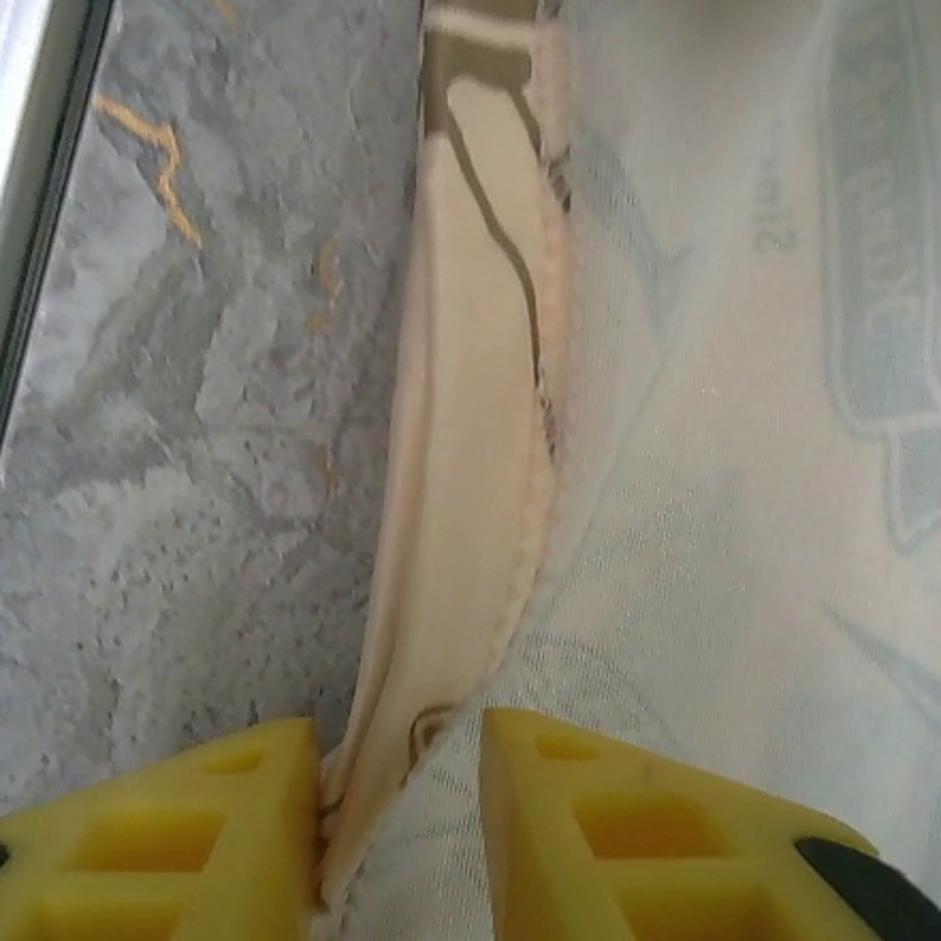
| the cloth at [801, 587] L/R | Right |
